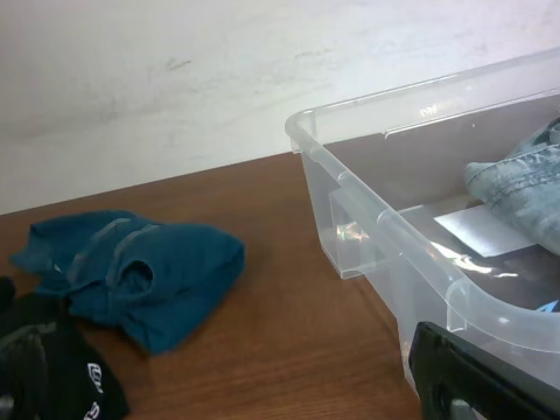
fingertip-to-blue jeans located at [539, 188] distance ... 14 in.
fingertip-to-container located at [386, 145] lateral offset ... 6 in to the right.
